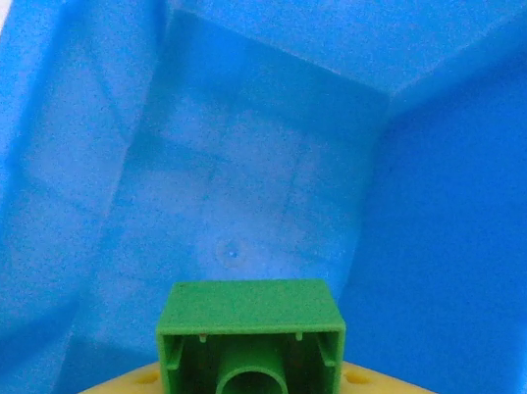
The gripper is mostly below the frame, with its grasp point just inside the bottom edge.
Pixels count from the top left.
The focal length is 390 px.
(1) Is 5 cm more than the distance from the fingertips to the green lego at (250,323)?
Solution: yes
